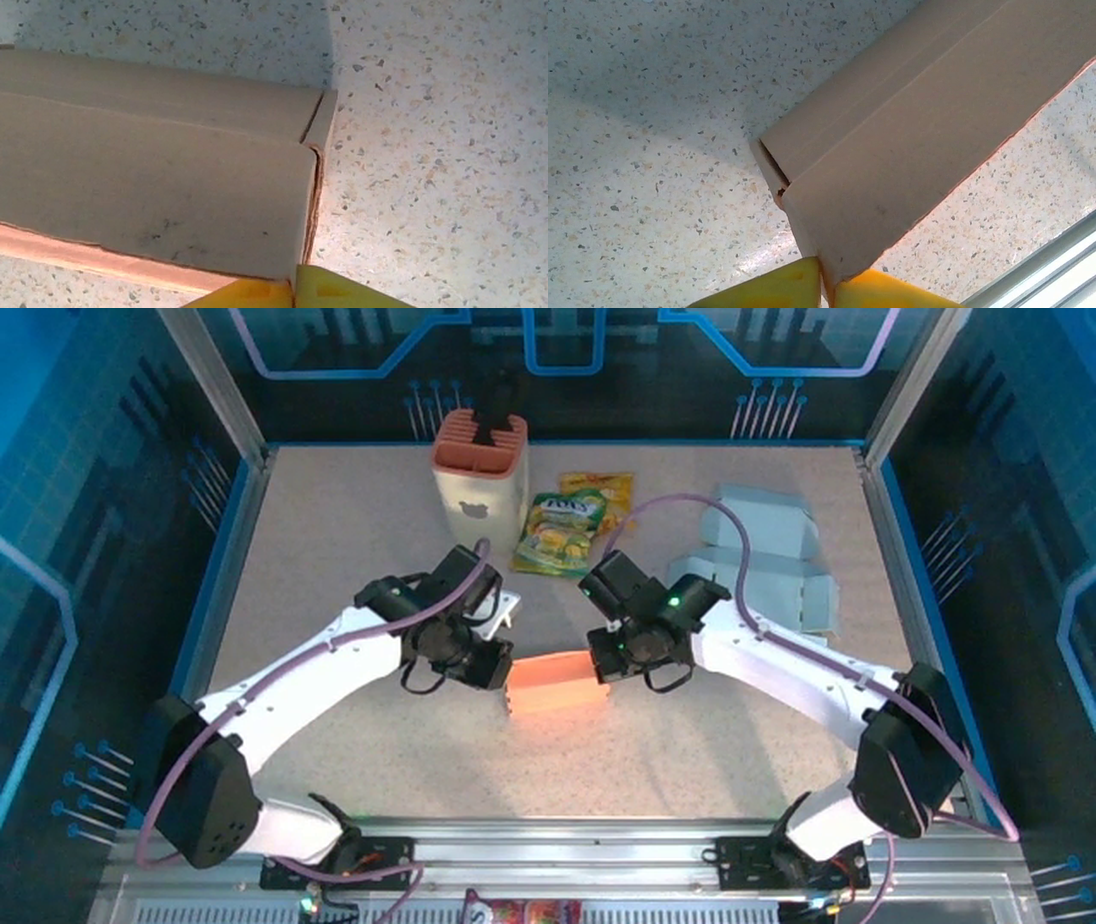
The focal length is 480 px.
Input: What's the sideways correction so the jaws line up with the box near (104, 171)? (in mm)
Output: Left by 41 mm.
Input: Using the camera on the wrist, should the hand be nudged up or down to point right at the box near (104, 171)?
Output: Up.
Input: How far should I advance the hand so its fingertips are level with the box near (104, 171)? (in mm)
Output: 20 mm.
